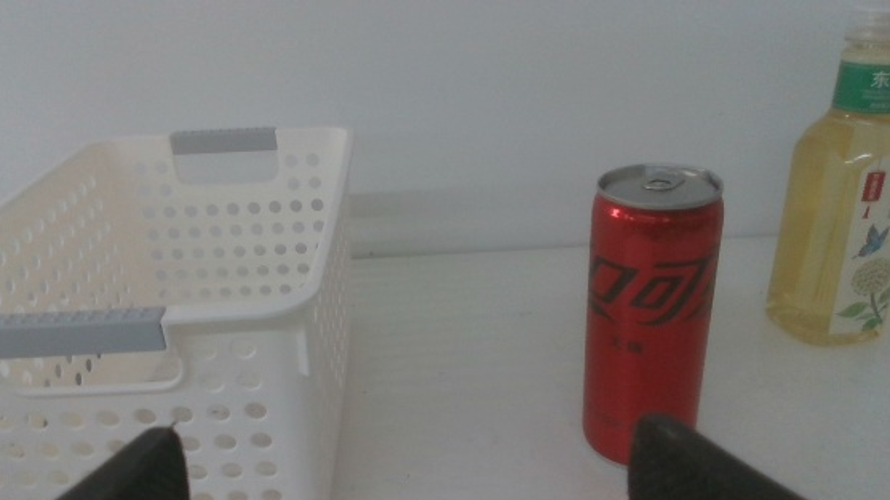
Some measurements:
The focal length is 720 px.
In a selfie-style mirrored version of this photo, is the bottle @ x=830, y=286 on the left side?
Yes.

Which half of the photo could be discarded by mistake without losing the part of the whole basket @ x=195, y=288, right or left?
Right.

